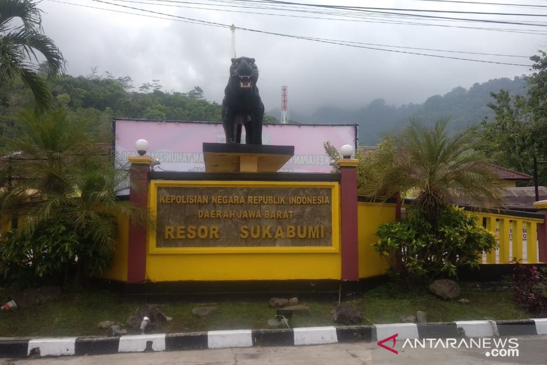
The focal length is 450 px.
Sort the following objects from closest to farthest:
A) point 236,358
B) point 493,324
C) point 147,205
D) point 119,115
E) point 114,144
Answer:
1. point 236,358
2. point 493,324
3. point 147,205
4. point 114,144
5. point 119,115

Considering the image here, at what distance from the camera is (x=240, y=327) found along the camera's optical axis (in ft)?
18.7

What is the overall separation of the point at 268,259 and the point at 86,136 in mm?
3269

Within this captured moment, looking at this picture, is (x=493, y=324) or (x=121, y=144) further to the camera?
(x=121, y=144)

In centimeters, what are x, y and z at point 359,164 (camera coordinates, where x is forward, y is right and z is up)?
(900, 171, 36)

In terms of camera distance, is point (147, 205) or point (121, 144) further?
point (121, 144)

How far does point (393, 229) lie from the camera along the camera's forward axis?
6707 mm

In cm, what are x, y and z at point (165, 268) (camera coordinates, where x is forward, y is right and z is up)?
(672, -160, -127)

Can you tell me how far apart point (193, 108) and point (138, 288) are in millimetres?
32514

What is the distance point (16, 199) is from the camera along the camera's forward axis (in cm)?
628

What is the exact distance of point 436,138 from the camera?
21.9 feet

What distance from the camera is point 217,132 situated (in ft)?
45.3

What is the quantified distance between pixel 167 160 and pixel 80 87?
35468mm

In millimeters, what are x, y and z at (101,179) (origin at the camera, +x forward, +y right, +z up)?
(6301, -2392, 41)

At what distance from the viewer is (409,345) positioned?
5184 mm

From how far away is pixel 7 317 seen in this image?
5.93 metres

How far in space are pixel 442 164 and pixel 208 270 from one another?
380cm

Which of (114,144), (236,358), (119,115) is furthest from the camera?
(119,115)

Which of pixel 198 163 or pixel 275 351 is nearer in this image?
pixel 275 351

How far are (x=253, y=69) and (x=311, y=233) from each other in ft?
9.16

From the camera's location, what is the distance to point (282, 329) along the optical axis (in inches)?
212

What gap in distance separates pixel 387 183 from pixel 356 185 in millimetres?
464

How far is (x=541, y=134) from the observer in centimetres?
2094
